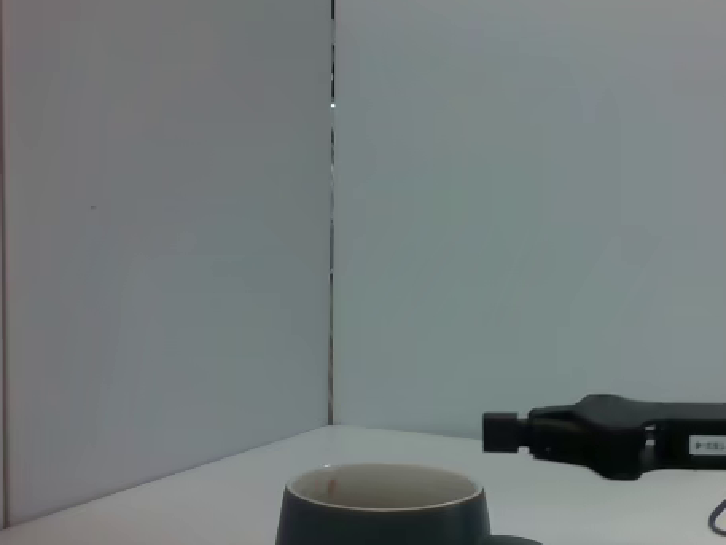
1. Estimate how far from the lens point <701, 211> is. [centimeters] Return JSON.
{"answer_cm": 80}
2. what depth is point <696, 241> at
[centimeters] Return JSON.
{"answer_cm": 80}
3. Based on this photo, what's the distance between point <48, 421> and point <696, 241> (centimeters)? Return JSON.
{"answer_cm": 52}
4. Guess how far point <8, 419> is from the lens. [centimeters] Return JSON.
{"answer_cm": 61}
